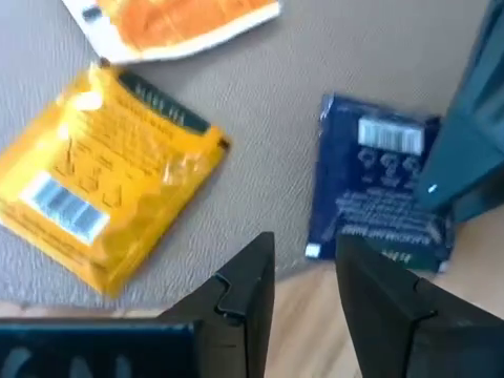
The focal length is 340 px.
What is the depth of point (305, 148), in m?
0.159
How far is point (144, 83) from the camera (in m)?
0.147
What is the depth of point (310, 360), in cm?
13.9
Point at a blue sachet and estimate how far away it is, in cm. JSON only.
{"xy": [382, 183], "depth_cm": 15.2}
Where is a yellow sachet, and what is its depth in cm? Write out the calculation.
Location: (90, 179)
Edge pixels: (38, 248), (160, 90)
Size in the image = √((160 − 38)² + (248 − 90)²) = 200 px
Actual size ≈ 7.8 cm
Distance = focal length × actual size / size in the image = 340 × 7.8 / 200 = 13.3 cm
